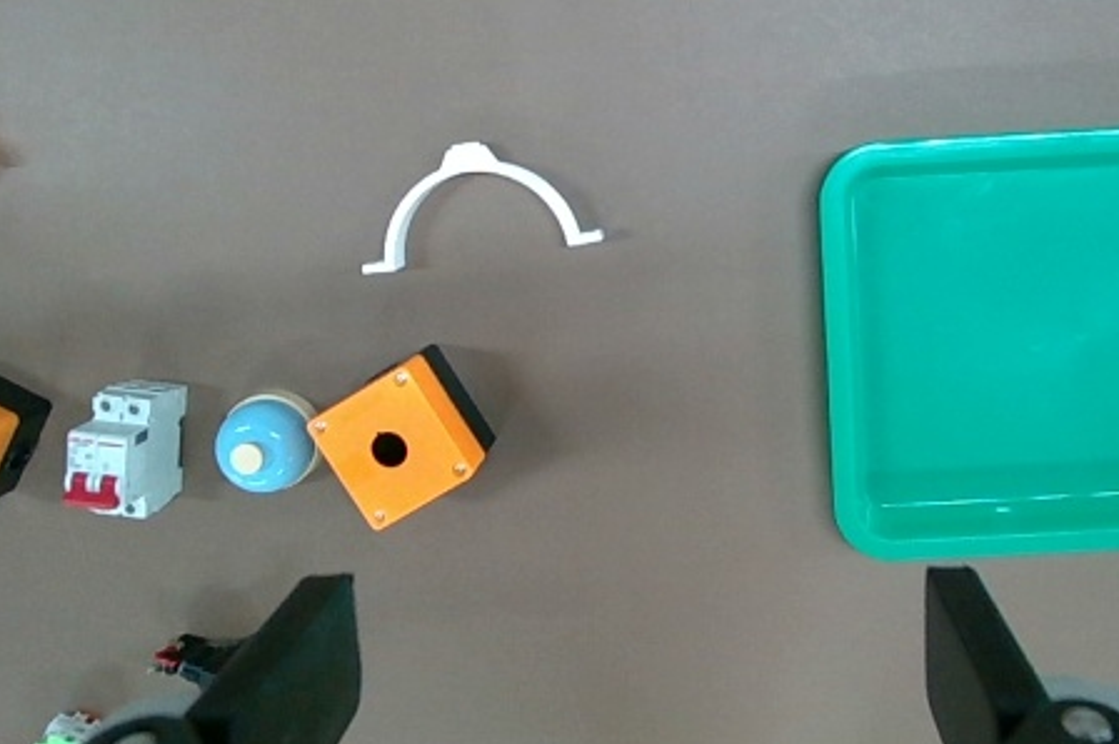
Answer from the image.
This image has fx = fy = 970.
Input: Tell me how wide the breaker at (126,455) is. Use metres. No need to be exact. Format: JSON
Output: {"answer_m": 0.07}
